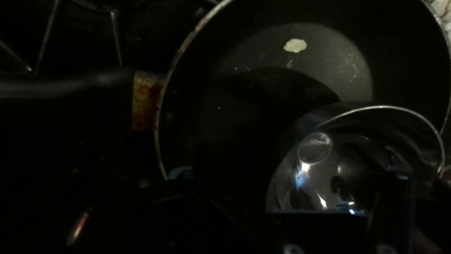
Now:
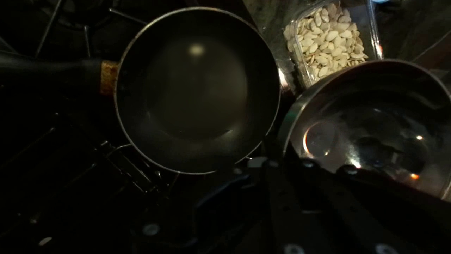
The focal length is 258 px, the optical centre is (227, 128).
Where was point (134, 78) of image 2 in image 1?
[189, 97]
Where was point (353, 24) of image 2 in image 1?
out of view
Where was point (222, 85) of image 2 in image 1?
[327, 105]
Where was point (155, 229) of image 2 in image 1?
on the gripper
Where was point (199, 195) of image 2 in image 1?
on the gripper
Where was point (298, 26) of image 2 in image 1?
out of view
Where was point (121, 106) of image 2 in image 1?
[167, 148]
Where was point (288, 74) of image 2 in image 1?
hidden
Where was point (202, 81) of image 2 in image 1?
[295, 99]
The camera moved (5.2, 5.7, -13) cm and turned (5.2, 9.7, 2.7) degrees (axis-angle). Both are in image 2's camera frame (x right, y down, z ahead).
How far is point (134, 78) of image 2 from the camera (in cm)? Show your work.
In image 1: (189, 97)
Lens distortion: small
Corrected for the turn = (189, 97) rotated by (-5.2, -9.7, -2.7) degrees = (142, 123)
Parallax in y = 123 - 78 = 45 px
Pixels from centre = 123 - 128 = -5 px
Depth = (focal length * move down - pixels from centre * move ahead) / parallax = (258 * 5.7 - (-5) * (-13)) / 45 = (1470.6 - 65) / 45 = 1405.6 / 45 = 31.2 cm
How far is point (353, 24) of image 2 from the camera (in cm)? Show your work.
In image 1: out of view, so can't triangulate
Depth by eye ≈ 41.7 cm
